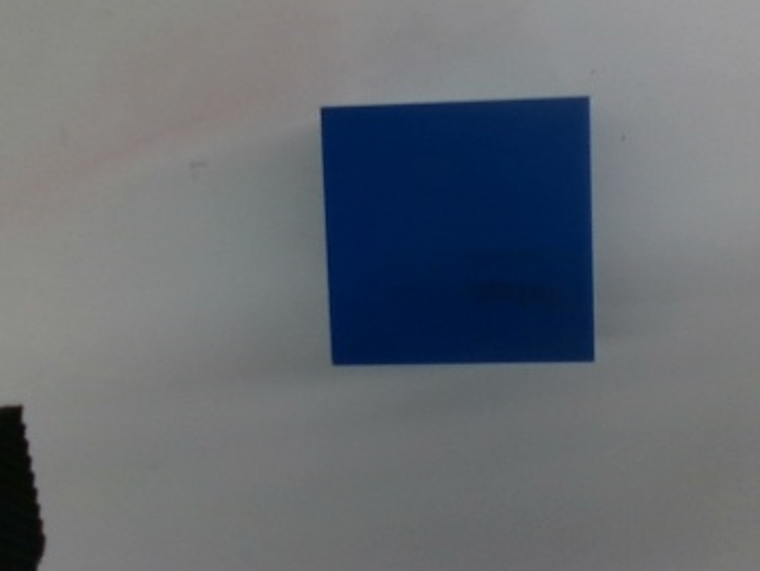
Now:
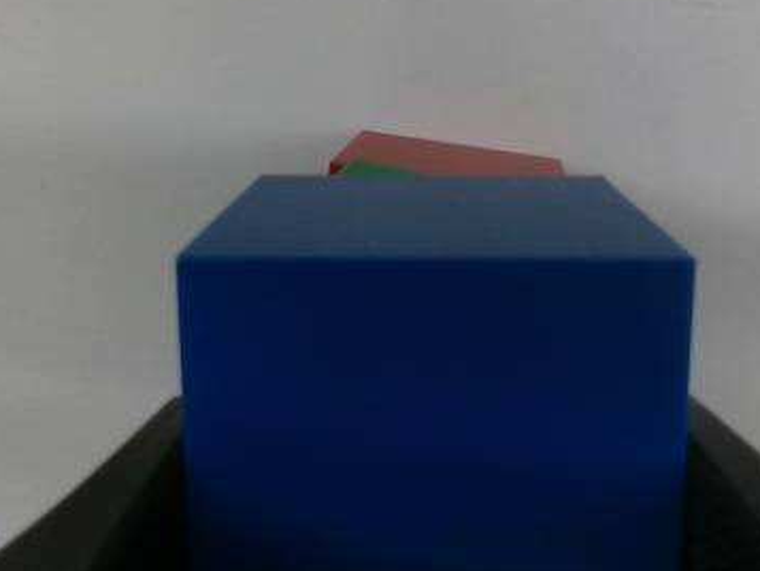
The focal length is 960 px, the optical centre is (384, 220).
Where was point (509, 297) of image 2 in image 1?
moved
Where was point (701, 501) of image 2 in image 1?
on the gripper
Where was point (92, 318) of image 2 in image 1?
out of view
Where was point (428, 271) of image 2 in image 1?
moved
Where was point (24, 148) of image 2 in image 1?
out of view
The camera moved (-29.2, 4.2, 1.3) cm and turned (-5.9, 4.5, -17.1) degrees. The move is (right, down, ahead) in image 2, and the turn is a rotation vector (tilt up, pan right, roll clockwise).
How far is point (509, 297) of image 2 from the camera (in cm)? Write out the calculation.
Same point in image 1: it moved, so can't triangulate
Depth ≈ 9.8 cm
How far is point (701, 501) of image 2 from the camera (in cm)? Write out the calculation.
Same point in image 1: it moves with the camera, so can't triangulate
Depth ≈ 9.7 cm
